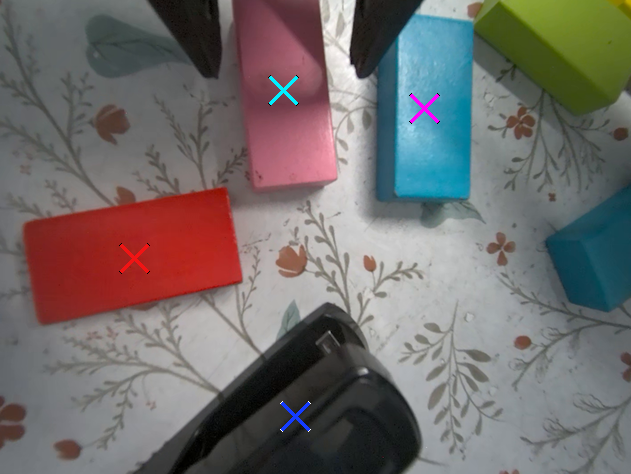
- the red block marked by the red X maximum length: 60mm
